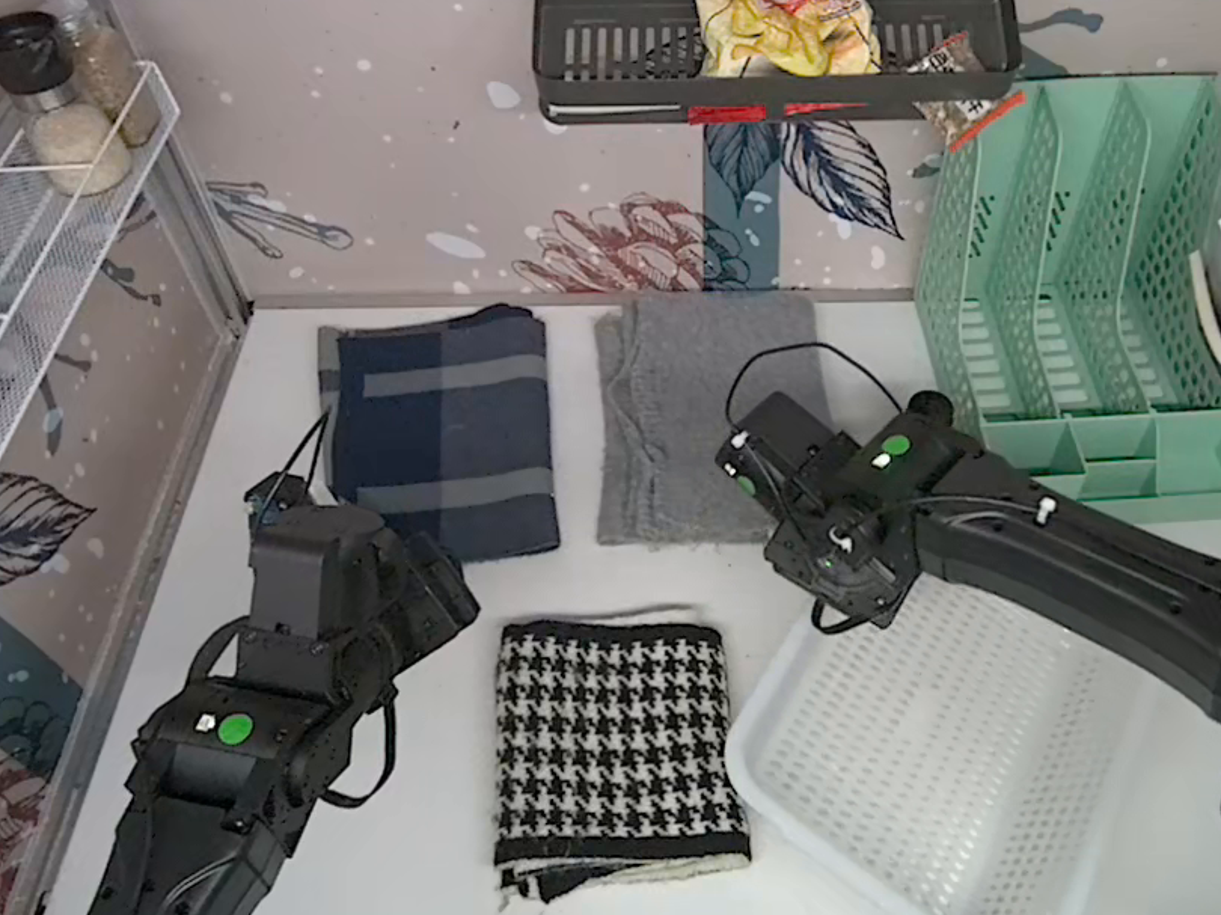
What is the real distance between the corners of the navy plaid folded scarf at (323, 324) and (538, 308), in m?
0.229
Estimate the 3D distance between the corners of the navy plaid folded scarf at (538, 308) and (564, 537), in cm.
29.0
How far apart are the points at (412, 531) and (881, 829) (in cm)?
49.2
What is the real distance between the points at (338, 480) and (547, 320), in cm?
28.7
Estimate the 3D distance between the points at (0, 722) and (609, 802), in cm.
49.8
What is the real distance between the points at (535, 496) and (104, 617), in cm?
42.1
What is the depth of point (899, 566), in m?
0.606
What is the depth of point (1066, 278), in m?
1.210
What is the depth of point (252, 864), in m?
0.492
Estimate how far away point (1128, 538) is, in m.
0.543
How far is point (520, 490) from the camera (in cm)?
106.1
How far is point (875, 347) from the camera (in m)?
1.192
